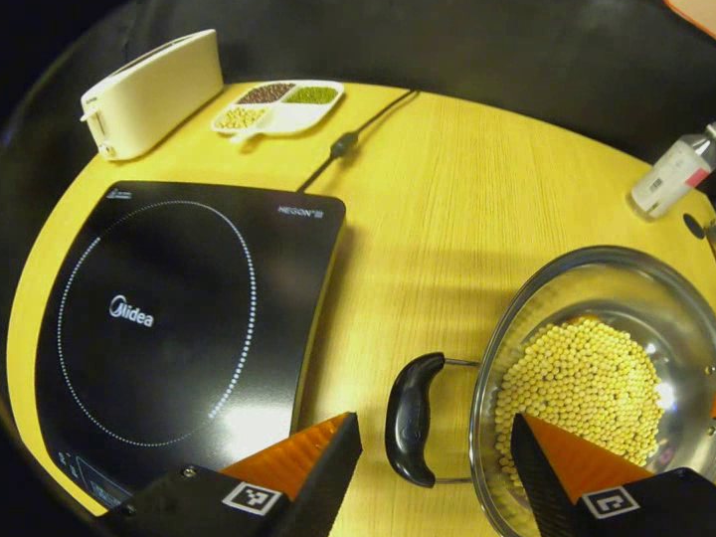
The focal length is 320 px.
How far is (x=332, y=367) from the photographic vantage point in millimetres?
235

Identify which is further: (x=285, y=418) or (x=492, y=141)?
(x=492, y=141)

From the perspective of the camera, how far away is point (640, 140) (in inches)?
13.88

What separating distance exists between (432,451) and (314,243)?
0.196 metres

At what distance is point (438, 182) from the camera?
0.342 m

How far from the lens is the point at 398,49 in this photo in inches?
15.26

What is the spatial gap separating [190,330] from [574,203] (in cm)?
43.4

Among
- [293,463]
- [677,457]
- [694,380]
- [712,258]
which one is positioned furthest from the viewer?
[712,258]

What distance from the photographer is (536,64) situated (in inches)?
12.92

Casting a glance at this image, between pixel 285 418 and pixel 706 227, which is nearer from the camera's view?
pixel 285 418

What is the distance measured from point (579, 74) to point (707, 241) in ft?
1.331

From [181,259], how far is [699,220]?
0.772m

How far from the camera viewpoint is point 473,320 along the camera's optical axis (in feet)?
0.819

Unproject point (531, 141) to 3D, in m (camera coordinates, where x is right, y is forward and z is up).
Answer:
(0.250, 0.399, 0.230)

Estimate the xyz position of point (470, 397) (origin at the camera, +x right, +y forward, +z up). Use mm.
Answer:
(82, 213, -112)

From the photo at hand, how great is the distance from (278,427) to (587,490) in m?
0.163

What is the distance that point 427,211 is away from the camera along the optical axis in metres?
0.318

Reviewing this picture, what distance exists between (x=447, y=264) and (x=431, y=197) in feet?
0.316

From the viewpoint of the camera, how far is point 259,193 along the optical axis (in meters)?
0.259

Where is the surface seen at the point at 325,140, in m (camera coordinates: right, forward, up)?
(-0.049, 0.369, 0.179)

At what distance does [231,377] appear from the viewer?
0.596 feet

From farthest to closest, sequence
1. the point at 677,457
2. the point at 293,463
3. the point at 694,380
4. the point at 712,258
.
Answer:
the point at 712,258 → the point at 694,380 → the point at 677,457 → the point at 293,463
